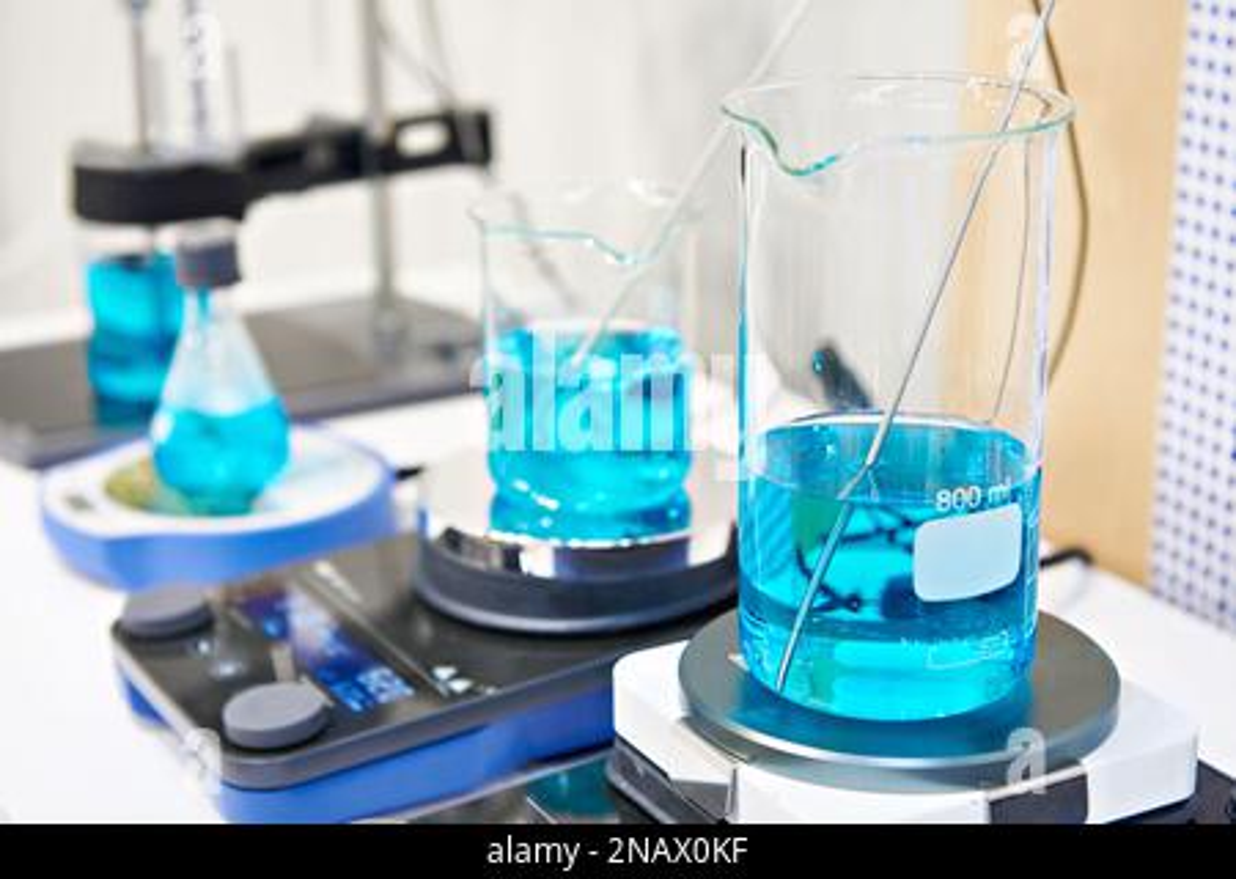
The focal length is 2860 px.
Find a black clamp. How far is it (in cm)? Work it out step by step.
Pixel: (270, 166)
Opposite edges: (78, 193), (490, 133)
Size in pixels = √((490 - 78)² + (193 - 133)²) = 416 px
Real size ≈ 20.7 cm
Depth = focal length × real size / size in pixels = 2860 × 20.7 / 416 = 142.3 cm
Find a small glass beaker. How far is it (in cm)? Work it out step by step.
Pixel: (891, 388)
Opposite edges: (885, 718), (902, 75)
Size in pixels = √((902 - 885)² + (718 - 75)²) = 643 px
Real size ≈ 19.5 cm
Depth = focal length × real size / size in pixels = 2860 × 19.5 / 643 = 86.7 cm
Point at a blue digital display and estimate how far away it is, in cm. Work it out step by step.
Pixel: (325, 652)
Opposite edges: (251, 597), (394, 701)
Size in pixels = √((394 - 251)² + (701 - 597)²) = 177 px
Real size ≈ 6.2 cm
Depth = focal length × real size / size in pixels = 2860 × 6.2 / 177 = 100.2 cm
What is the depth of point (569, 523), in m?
1.022
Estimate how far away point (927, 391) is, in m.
0.865
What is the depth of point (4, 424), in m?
1.306
